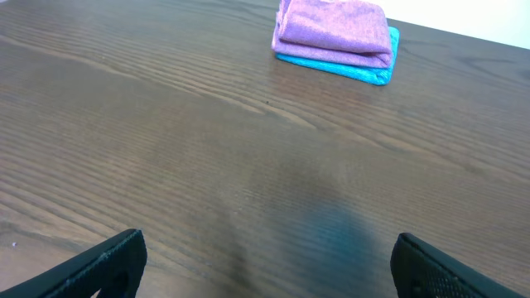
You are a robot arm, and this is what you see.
For alignment with the fluffy purple terry cloth at <328, 30>, is a rightward move of the end effector required? Reply YES or NO.
YES
For alignment with the blue cloth at <374, 75>, is a rightward move of the end effector required? Reply YES or NO.
YES
Check the wrist cam and decide if the hand goes up or down to aim at the fluffy purple terry cloth at <328, 30>.
Direction: up.
